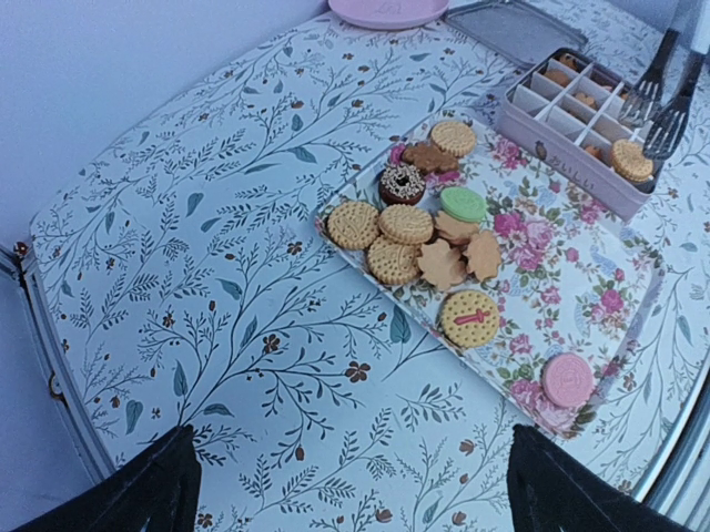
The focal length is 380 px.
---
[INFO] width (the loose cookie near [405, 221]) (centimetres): 4.7
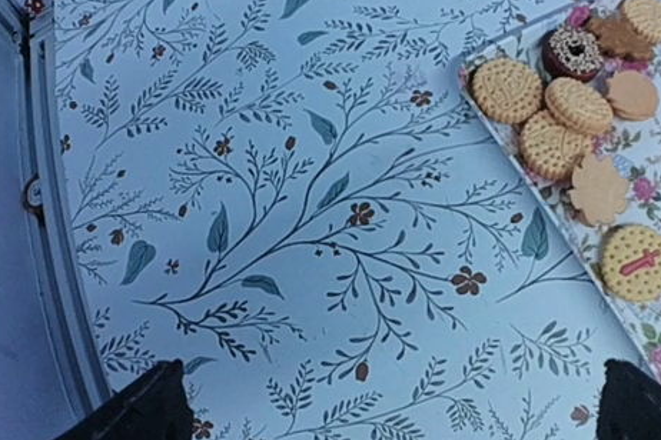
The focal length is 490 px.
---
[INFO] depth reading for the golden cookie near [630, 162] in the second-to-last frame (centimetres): 28.2
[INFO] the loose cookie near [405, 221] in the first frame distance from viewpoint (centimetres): 31.7
